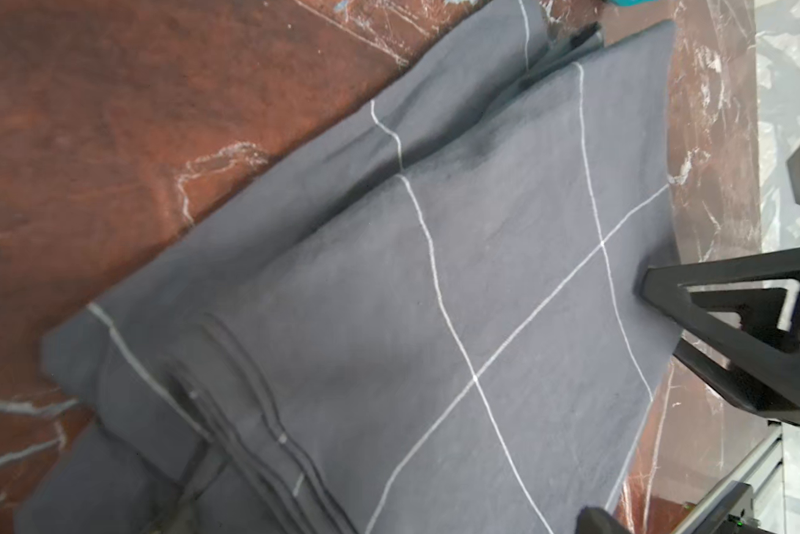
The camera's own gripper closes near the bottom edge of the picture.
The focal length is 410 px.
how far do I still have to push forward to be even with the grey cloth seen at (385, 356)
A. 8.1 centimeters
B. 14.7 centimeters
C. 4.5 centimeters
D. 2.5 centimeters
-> C
